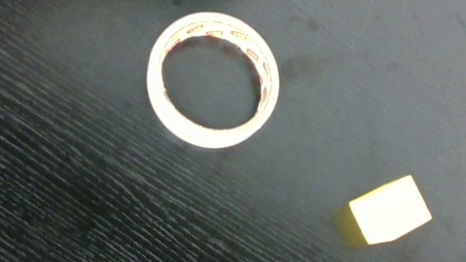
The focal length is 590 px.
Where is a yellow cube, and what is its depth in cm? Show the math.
Location: (389, 210)
Edges: (341, 236), (422, 195)
Apparent span = sqrt((422 - 341)**2 + (236 - 195)**2) = 91 px
Physical span ~ 6.6 cm
Depth = focal length * physical span / apparent span = 590 * 6.6 / 91 = 42.8 cm
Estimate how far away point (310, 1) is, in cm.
46.6
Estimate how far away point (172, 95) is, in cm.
42.3
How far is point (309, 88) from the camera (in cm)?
45.6
